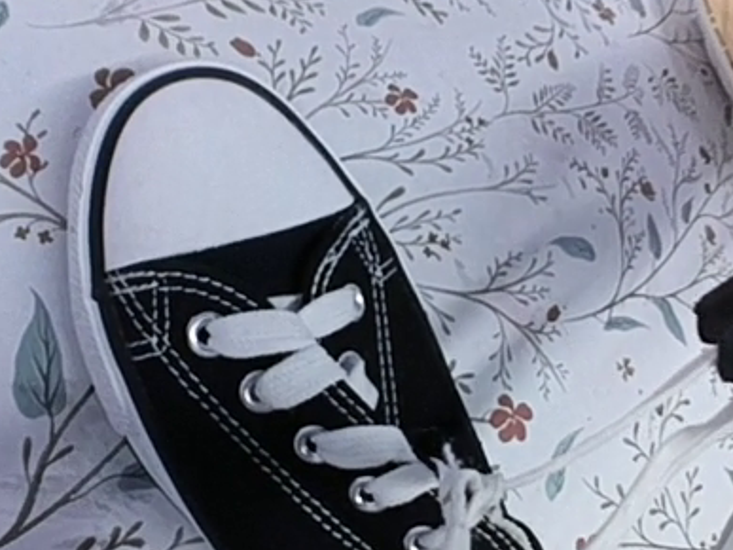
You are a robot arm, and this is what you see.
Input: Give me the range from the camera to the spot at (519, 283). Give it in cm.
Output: It's 23.8 cm away.
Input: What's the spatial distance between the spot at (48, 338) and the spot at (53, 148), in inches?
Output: Close to 2.1 in.
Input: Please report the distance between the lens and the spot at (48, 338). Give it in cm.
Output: 15.4 cm or so.
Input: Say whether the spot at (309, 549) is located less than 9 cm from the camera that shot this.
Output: No
